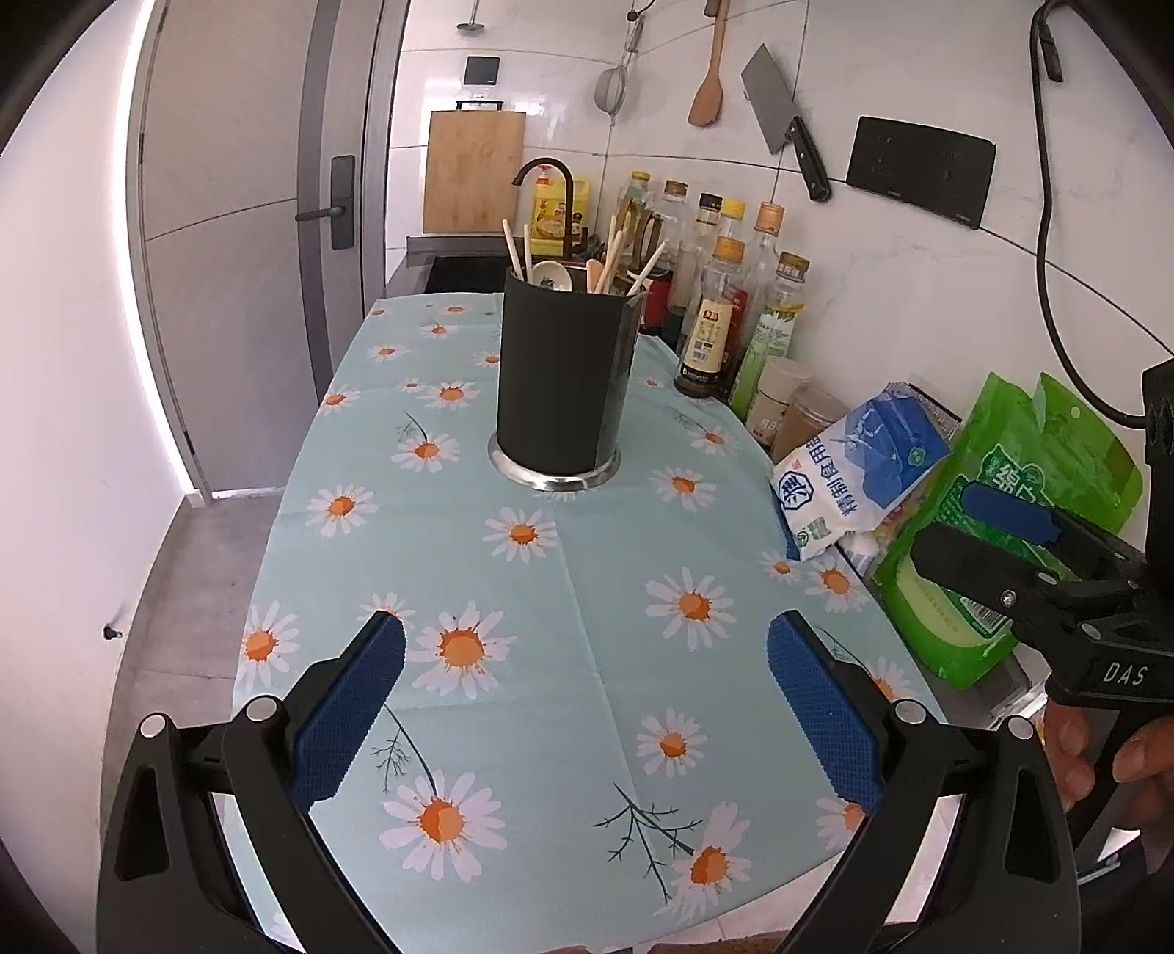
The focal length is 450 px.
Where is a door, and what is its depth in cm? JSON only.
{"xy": [334, 184], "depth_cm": 88.2}
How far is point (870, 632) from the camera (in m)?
0.291
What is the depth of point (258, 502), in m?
1.421
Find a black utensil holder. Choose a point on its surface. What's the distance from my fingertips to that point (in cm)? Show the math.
Where the fingertips would meet: at (588, 608), depth ~ 13.1 cm
Black utensil holder: at (566, 382), depth ~ 32.1 cm
Ahead = object depth - fingertip depth = 32.1 - 13.1 = 19.0 cm
Right of the fingertips ~ -1.7 cm
Down from the fingertips ~ -11.2 cm
Total distance = sqrt(ahead**2 + right**2 + down**2) = sqrt(19.0**2 + (-1.7)**2 + (-11.2)**2) = 22.1 cm
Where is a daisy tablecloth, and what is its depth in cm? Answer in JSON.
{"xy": [588, 624], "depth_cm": 27.8}
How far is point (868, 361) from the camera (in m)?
0.384
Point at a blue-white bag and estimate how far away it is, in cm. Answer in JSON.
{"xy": [859, 470], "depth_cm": 34.3}
